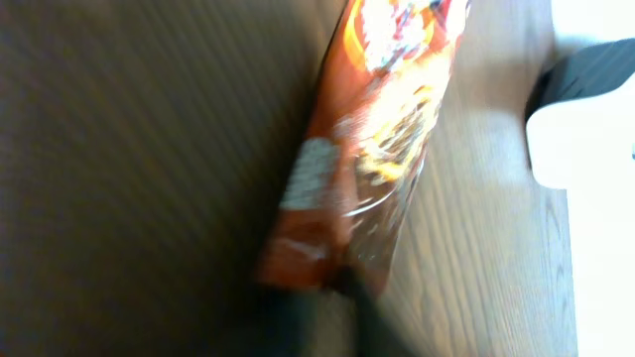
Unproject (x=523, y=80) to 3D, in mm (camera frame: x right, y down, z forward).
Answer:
(175, -81, 267)

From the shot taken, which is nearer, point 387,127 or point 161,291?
point 161,291

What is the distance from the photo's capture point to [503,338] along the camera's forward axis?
0.874 feet

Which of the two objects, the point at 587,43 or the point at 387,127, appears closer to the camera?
the point at 387,127

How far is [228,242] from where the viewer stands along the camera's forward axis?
0.278 ft

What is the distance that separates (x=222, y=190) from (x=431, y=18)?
0.078 m

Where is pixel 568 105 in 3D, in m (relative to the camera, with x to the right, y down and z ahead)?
(0.192, -0.054, 0.241)

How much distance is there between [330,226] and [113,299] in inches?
2.11

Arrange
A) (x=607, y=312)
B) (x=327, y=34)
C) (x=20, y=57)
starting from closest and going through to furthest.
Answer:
1. (x=20, y=57)
2. (x=327, y=34)
3. (x=607, y=312)

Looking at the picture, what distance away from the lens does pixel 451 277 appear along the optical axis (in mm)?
185

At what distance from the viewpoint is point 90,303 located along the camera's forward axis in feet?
0.209

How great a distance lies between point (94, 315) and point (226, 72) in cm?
6.2

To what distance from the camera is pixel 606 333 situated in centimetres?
54.9

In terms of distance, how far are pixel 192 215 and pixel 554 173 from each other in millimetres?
315

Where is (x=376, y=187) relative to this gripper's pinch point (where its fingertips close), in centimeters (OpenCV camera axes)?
(1.9, -3.2, 0.2)

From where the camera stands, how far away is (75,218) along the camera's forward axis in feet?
0.202

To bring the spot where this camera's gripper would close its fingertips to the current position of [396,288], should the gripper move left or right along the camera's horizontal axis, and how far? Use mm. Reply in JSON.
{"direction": "right", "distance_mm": 37}

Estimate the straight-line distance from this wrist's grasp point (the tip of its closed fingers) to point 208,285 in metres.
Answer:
0.031

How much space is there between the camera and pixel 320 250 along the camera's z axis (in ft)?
0.295

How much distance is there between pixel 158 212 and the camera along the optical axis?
0.236 feet

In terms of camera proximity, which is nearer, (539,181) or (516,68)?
(516,68)

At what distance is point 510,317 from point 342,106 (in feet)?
0.936

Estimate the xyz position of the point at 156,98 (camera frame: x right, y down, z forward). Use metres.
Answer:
(-0.035, -0.017, 0.071)

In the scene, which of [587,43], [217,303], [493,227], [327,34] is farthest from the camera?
[587,43]

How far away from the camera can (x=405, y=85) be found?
95mm

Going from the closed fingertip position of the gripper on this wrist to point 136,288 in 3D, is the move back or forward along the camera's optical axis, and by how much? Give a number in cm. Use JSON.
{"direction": "back", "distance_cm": 2.5}

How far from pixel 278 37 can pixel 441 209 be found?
124 millimetres
